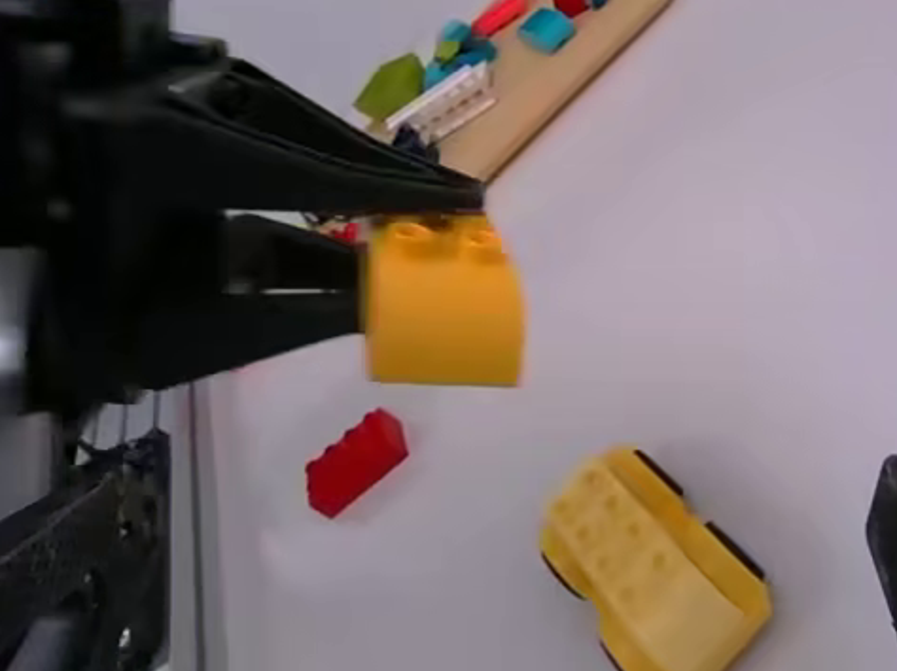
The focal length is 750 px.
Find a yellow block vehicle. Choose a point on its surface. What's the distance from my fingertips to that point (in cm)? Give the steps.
Where the fingertips would meet: at (509, 503), depth ≈ 9.5 cm
Yellow block vehicle: at (680, 596), depth ≈ 24.9 cm
Ahead = object depth - fingertip depth = 24.9 - 9.5 = 15.4 cm
Right of the fingertips ≈ 5.9 cm
Down from the fingertips ≈ 8.9 cm
Distance = √(ahead² + right² + down²) = √(15.4² + 5.9² + 8.9²) = 18.7 cm
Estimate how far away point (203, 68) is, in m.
0.18
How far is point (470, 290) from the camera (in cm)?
15.5
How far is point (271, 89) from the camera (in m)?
0.19
